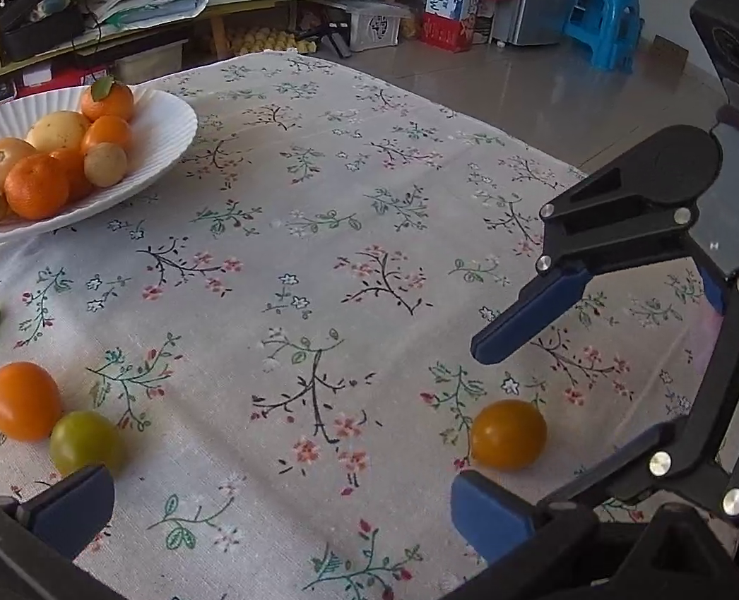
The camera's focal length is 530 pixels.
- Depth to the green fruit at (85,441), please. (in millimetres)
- around 164 millimetres
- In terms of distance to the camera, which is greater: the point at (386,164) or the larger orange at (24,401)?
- the point at (386,164)
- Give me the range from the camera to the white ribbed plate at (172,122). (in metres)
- around 0.315 metres
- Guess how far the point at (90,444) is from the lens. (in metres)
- around 0.165 metres
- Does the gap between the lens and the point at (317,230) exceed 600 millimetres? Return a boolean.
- false
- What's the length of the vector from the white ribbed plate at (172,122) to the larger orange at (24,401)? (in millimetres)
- around 214 millimetres
